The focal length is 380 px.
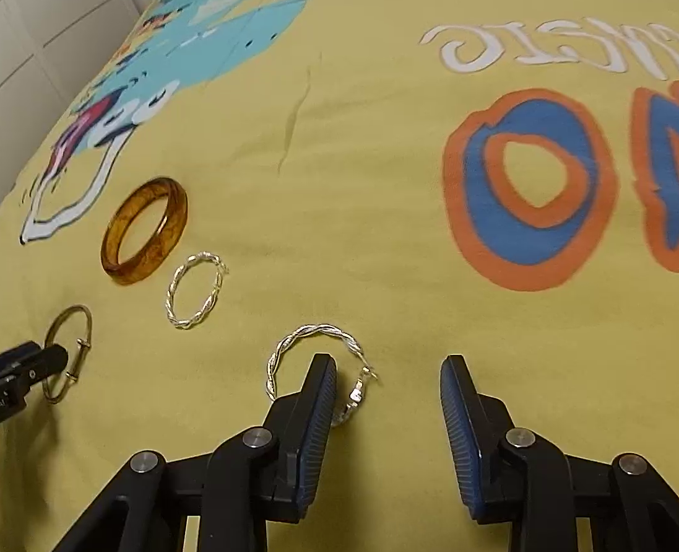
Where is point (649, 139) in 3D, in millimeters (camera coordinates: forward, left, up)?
(131, -149, 67)

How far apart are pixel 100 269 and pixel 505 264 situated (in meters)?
0.246

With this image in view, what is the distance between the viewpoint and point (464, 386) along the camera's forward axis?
96 mm

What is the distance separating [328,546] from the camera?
0.100m

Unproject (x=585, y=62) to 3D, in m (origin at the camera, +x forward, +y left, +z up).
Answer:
(0.178, -0.152, 0.137)

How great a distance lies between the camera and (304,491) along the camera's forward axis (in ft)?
0.233

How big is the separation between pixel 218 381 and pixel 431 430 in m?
0.086

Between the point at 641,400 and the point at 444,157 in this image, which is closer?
the point at 641,400

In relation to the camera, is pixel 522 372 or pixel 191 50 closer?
pixel 522 372

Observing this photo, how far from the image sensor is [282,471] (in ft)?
0.242

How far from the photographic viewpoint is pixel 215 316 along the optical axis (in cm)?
16.6

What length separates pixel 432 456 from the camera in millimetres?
107

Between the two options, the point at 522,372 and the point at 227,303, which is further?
the point at 227,303

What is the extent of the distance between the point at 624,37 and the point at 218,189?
1.032 feet

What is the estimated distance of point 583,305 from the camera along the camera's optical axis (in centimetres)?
11.3

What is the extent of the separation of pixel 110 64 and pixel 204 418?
1.009 m

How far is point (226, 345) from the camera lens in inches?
6.11
